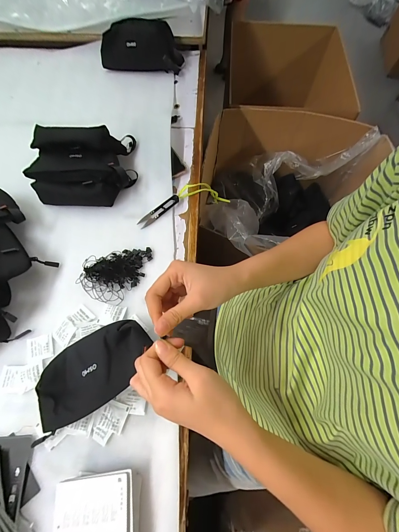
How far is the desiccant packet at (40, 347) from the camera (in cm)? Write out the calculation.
Opposite edges: (41, 335), (41, 360)
Actual size ≈ 4.2 cm
Size in the image = 360 − 335 = 25 px
Focal length ≈ 230 px
Depth = focal length × actual size / size in the image = 230 × 4.2 / 25 = 38.6 cm
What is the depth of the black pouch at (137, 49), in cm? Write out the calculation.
Opposite edges: (100, 52), (183, 57)
Actual size ≈ 22.0 cm
Size in the image = √((183 − 100)² + (57 − 52)²) = 83 px
Depth = focal length × actual size / size in the image = 230 × 22.0 / 83 = 61.0 cm
